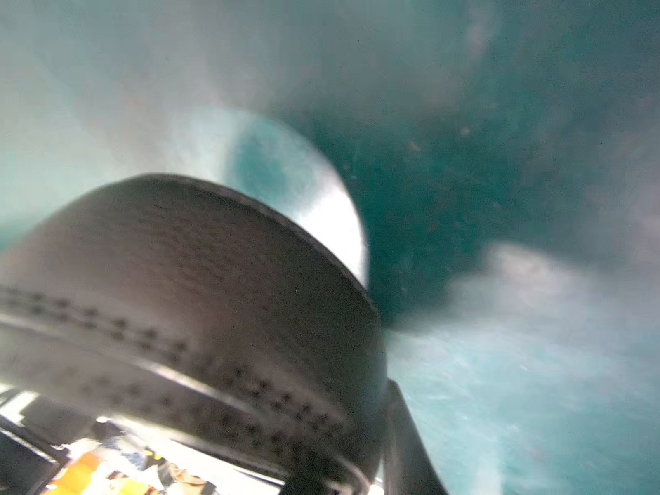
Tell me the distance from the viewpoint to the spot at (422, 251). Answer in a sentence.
Along the camera's viewing axis, the spot at (422, 251) is 8.6cm out.

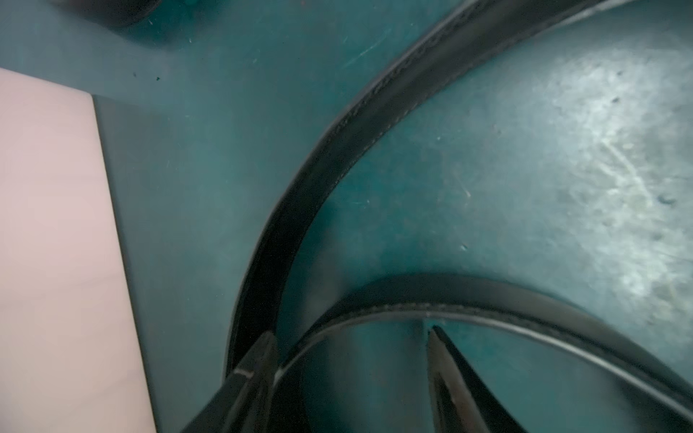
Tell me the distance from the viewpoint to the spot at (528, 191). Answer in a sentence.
Along the camera's viewing axis, the spot at (528, 191) is 9.1cm out.

